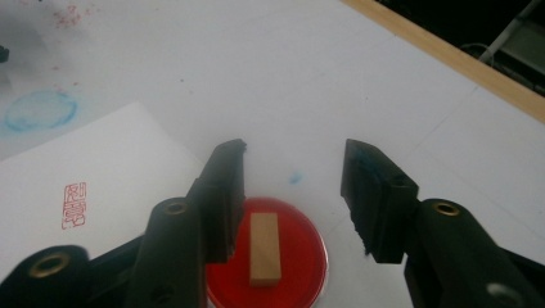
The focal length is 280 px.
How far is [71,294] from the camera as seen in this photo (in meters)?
0.052

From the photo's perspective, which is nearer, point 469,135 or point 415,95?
point 469,135

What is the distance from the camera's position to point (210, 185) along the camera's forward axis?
0.075m

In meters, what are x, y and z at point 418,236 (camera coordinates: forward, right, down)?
(0.070, 0.037, 0.021)

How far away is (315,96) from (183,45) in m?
0.150

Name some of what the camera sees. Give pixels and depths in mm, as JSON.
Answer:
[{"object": "wooden stamp", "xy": [262, 250], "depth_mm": 145}]

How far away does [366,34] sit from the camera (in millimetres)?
363

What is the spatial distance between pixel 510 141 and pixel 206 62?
31.8cm

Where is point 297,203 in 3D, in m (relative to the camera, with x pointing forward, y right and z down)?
(0.205, 0.019, 0.037)

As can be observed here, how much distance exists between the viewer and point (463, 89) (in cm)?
32.0

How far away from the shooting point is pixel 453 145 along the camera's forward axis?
0.264 meters

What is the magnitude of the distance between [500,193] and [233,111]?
243mm

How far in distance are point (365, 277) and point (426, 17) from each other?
5.744ft

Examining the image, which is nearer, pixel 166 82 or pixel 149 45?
pixel 166 82

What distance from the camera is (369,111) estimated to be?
0.275 meters

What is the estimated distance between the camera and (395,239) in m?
0.078

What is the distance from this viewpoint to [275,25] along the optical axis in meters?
0.344

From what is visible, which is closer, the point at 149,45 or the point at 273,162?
the point at 273,162
